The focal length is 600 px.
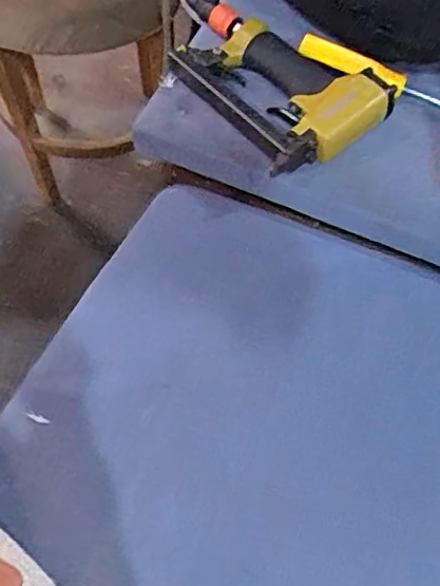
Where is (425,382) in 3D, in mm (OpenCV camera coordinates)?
(182, 79, 528)

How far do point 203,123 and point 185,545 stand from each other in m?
0.390

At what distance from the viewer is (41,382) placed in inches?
20.31

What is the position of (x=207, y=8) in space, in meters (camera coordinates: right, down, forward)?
(-0.013, -0.306, 0.655)

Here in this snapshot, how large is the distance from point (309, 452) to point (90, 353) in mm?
207

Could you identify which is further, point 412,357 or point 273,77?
point 273,77

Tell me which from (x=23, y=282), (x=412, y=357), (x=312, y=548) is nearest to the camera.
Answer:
(x=312, y=548)

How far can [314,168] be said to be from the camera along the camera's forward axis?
572 millimetres

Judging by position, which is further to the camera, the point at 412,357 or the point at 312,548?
the point at 412,357

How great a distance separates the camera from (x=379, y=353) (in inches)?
21.36

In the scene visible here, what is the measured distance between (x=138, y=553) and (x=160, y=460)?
73mm

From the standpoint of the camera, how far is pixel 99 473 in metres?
0.487

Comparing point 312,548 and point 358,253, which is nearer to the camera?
point 312,548

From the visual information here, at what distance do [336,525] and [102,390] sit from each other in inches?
8.77

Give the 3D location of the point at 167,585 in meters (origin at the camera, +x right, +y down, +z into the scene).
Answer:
(-0.039, 0.217, 0.449)

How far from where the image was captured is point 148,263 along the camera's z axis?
573 millimetres

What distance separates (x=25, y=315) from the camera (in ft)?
4.927

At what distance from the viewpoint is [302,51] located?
0.605 meters

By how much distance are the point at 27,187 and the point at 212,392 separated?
4.017ft

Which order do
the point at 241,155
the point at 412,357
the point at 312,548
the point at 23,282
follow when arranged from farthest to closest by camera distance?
the point at 23,282 > the point at 241,155 > the point at 412,357 > the point at 312,548

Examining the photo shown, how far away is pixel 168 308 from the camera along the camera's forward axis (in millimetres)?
557

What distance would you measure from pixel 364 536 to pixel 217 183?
363mm

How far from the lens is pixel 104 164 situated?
5.086 ft
